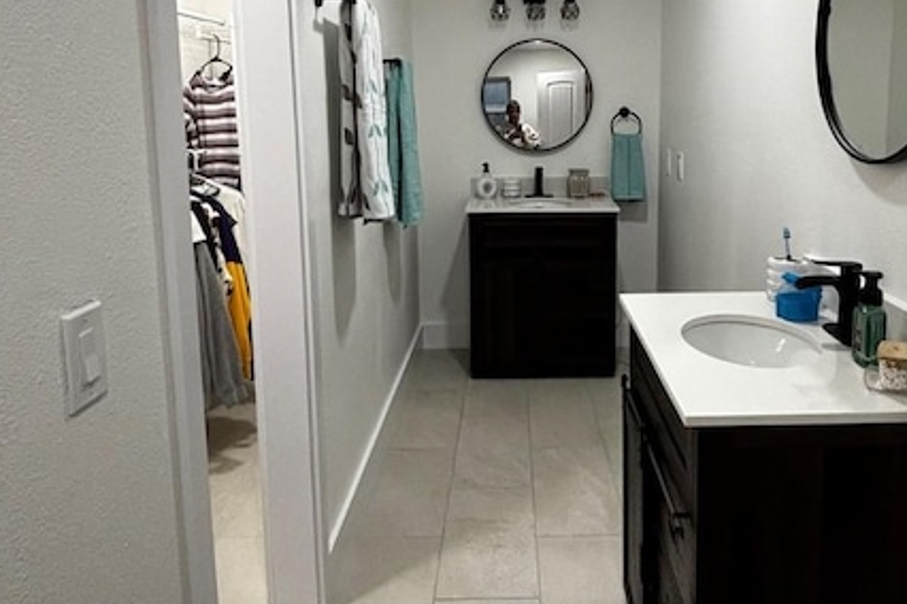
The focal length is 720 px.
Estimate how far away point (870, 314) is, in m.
1.53
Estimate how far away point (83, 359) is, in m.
0.94
